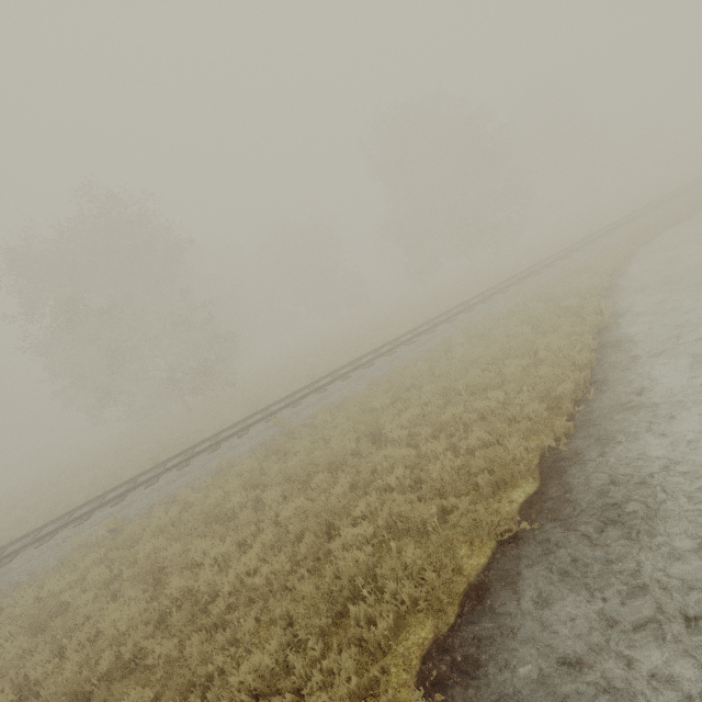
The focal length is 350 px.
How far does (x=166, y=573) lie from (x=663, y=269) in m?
19.3

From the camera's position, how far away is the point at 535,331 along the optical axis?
1296cm

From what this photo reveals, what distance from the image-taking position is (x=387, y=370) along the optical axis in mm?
14727

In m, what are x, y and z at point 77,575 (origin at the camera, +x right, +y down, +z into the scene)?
(-7.22, 5.92, 9.27)

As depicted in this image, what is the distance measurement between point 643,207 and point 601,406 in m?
25.7

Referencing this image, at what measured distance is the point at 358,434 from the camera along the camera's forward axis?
10.5 metres

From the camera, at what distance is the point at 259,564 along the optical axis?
641cm

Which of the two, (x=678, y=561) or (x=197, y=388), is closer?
(x=678, y=561)

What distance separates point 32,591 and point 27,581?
132cm

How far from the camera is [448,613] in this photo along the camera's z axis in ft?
14.6

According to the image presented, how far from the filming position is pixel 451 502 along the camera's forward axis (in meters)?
6.09

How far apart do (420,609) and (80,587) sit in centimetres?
918

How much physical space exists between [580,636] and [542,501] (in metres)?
2.01

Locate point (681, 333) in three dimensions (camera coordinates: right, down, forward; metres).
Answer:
(8.27, -0.43, 8.78)

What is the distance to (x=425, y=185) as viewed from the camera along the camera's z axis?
110 ft

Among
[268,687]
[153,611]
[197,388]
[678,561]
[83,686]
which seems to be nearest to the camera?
[678,561]

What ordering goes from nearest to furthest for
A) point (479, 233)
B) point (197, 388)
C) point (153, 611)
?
1. point (153, 611)
2. point (197, 388)
3. point (479, 233)

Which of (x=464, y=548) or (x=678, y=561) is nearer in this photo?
(x=678, y=561)

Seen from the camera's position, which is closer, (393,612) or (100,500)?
(393,612)

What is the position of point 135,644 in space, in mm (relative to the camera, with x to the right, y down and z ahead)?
(-3706, 5045, 6035)

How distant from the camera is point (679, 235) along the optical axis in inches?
687
